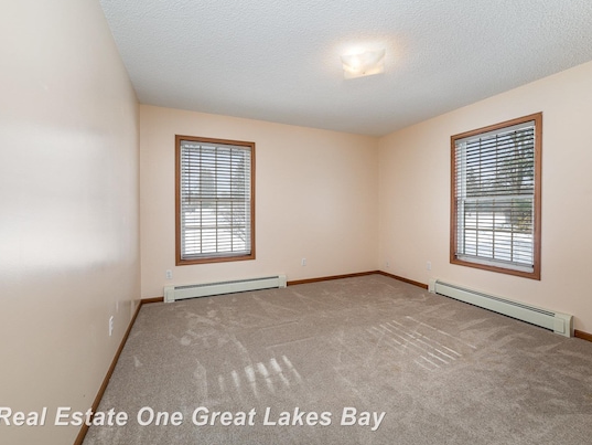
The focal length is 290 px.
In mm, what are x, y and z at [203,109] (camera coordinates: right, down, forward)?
(-1239, -1527, 4057)

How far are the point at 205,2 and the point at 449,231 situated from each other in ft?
12.3

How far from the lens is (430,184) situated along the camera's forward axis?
4.25 metres

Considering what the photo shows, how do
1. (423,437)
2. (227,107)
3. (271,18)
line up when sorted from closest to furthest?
(423,437), (271,18), (227,107)

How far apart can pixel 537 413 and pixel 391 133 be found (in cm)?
434

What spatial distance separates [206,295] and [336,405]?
2.75 meters

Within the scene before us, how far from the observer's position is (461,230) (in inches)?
152

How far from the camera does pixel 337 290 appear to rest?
4353 millimetres

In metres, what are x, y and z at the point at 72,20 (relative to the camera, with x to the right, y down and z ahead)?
(-1.13, -1.02, 1.56)

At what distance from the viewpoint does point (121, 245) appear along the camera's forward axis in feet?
8.88

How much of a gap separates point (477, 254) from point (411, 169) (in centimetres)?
168

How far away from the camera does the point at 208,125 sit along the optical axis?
13.8ft

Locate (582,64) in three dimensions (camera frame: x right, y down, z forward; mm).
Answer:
(2688, -1476, 2535)

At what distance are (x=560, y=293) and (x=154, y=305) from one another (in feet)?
15.1

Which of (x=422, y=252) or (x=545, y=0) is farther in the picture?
(x=422, y=252)

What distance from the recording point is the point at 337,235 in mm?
5116

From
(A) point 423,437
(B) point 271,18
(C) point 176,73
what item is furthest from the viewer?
(C) point 176,73

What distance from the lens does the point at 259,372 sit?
2.23 meters

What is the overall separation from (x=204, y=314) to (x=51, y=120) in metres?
2.65

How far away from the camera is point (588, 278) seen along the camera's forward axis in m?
2.56

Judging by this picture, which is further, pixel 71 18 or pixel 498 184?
pixel 498 184

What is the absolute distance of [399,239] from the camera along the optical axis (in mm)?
4895
